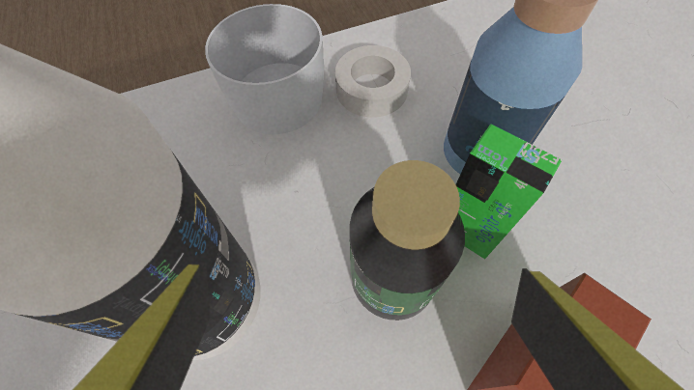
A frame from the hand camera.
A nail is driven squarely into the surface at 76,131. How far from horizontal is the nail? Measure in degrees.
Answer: 25 degrees.
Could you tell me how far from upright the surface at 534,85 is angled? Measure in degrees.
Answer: 26 degrees.
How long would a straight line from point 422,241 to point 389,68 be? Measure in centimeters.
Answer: 18.6cm.
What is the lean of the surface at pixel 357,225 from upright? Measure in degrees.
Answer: 29 degrees.
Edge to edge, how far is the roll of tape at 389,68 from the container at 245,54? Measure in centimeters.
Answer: 0.9cm.
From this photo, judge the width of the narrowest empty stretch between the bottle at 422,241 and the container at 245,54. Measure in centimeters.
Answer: 9.4cm.
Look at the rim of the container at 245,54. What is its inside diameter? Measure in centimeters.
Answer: 7.2cm.
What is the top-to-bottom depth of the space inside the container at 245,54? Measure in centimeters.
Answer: 5.0cm.
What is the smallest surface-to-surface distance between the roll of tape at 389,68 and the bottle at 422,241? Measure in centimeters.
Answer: 9.1cm.
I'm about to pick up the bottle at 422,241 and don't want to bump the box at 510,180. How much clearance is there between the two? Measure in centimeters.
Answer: 1.6cm.
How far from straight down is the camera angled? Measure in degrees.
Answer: 27 degrees.
